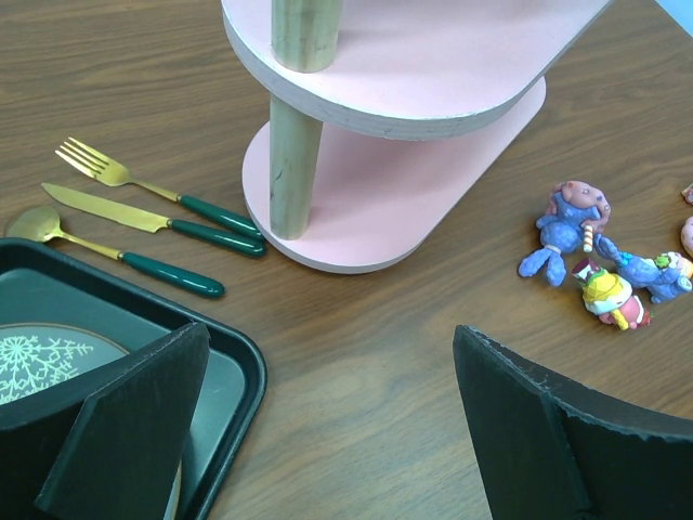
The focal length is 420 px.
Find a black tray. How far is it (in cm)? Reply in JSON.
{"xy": [47, 286], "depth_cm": 31.7}
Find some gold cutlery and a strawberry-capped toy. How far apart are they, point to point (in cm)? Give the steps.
Gold cutlery: pixel (90, 161), depth ≈ 36.8 cm
Strawberry-capped toy: pixel (610, 298), depth ≈ 35.9 cm
Difference across the image ≈ 46.7 cm
Depth difference = 36.8 - 35.9 = 0.9 cm
Total distance = √(difference across the image² + depth difference²) = √(46.7² + 0.9²) = 46.7 cm
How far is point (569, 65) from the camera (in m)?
0.545
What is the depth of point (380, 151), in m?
0.394
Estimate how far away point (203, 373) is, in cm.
14.3
